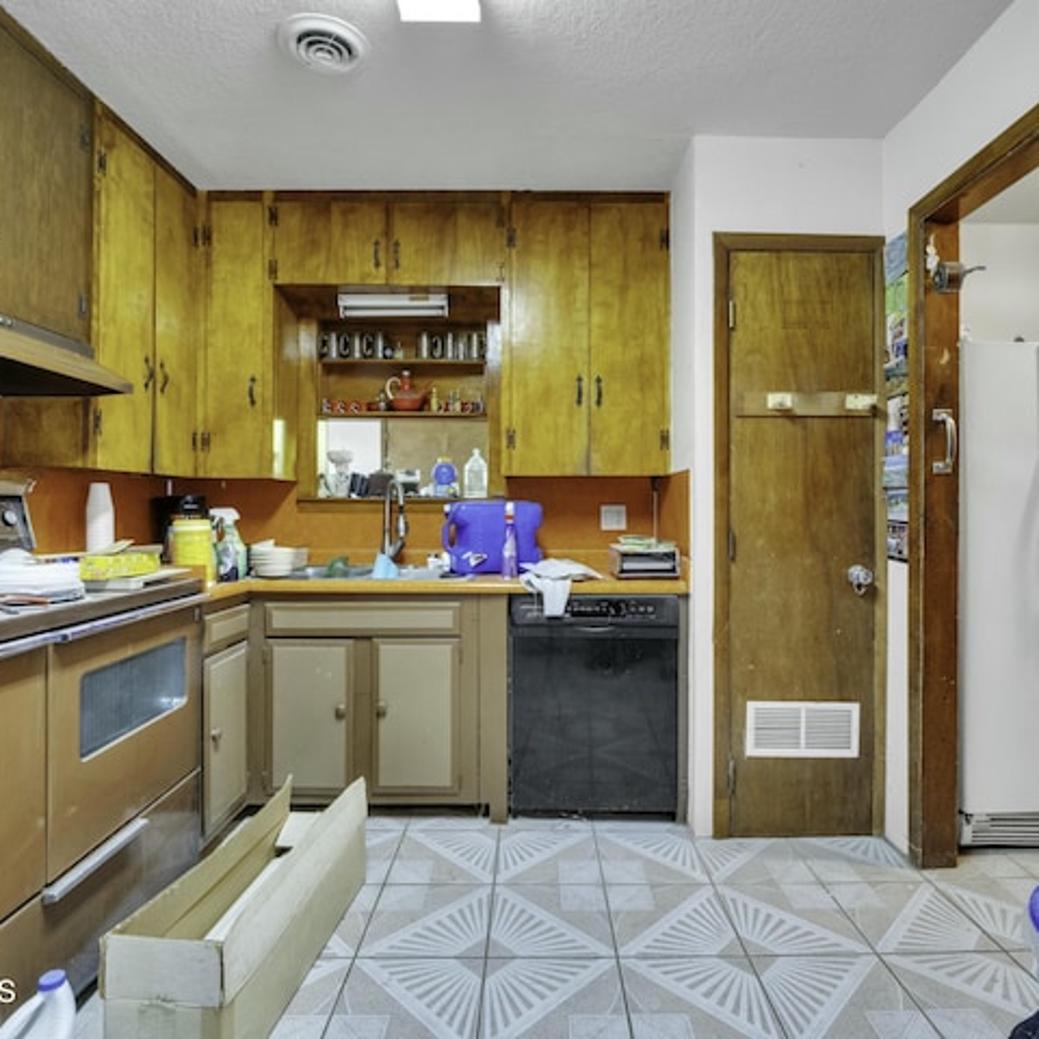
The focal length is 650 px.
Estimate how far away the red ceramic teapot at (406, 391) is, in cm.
311.7
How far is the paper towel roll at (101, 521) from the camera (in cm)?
240.4
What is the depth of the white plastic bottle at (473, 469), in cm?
309.6
